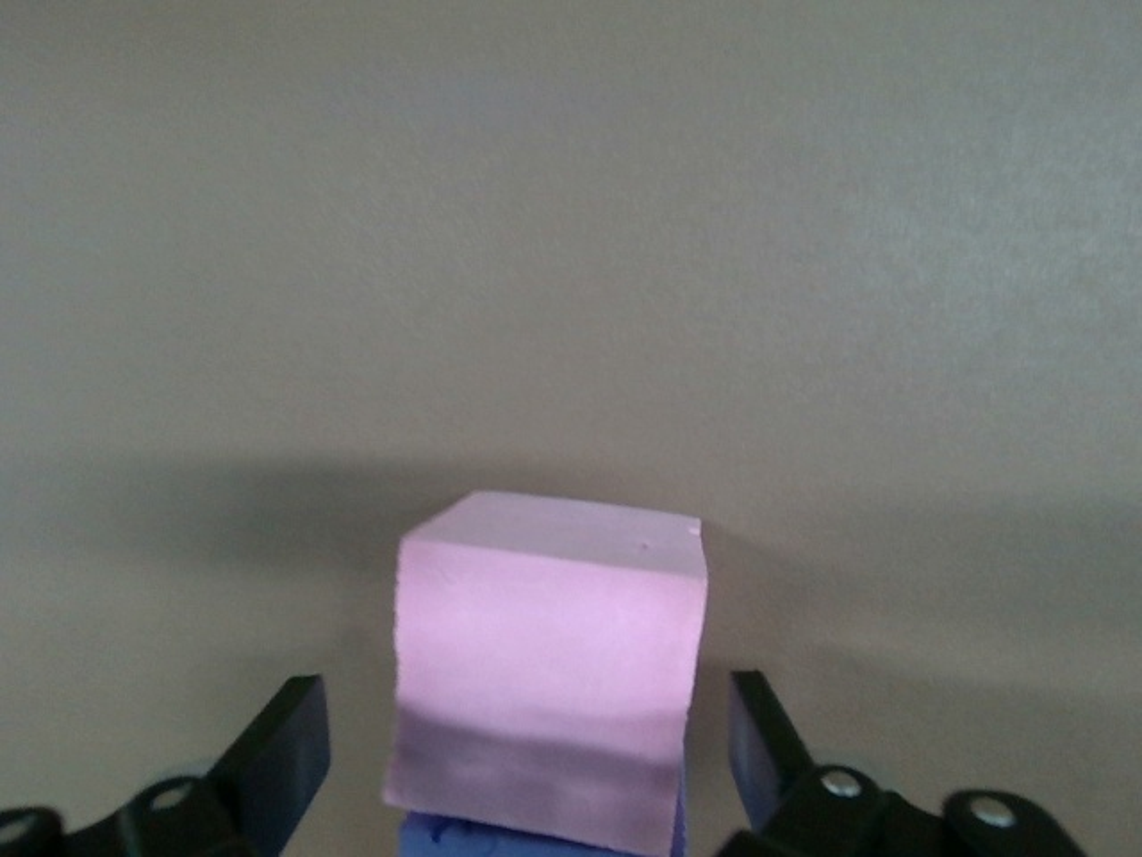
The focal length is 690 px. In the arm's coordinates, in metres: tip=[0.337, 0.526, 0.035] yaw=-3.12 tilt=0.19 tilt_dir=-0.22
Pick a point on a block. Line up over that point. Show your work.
Block: pixel (548, 615)
Where the gripper would land: (529, 682)
Gap right in the image ~ 0.011 m
Gap up in the image ~ 0.026 m
Image right, in the arm's axes = (cos(yaw), sin(yaw)) = (cos(-3.12), sin(-3.12)) = (-1.000, -0.022)
Image up, in the arm's axes = (-sin(yaw), cos(yaw)) = (0.022, -1.000)
Move = gap right * image right + gap up * image up = 0.011 * (-1.000, -0.022) + 0.026 * (0.022, -1.000) = (-0.010, -0.026) m
Goal = tip + move = (0.337, 0.526) + (-0.010, -0.026) = (0.327, 0.500) m
Distance to move = sqrt((-0.010)**2 + (-0.026)**2) = 0.028 m
Lined up to begin with (within 0.02 m)? 0.028 >= 0.02, so no
